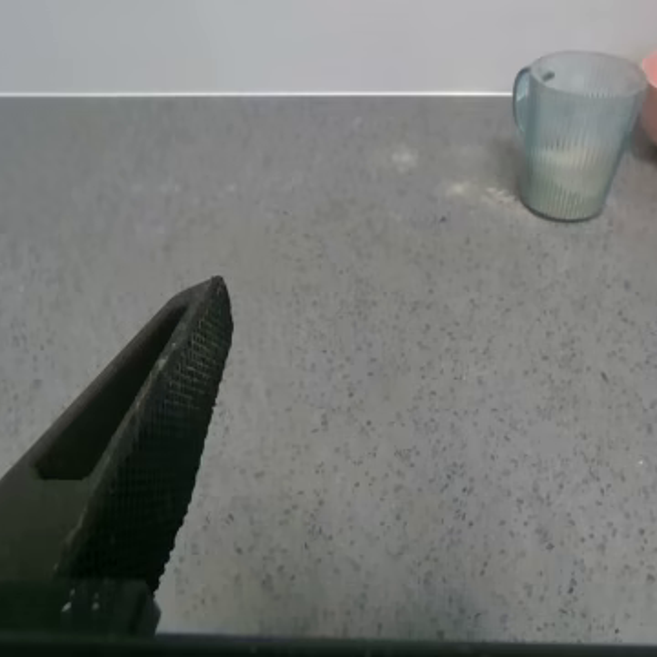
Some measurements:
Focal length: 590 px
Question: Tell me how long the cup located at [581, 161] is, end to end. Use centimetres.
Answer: Somewhere around 13.3 centimetres.

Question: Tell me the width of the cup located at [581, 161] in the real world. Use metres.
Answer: 0.084 metres or so.

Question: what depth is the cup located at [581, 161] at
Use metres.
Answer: 0.434 metres or so.

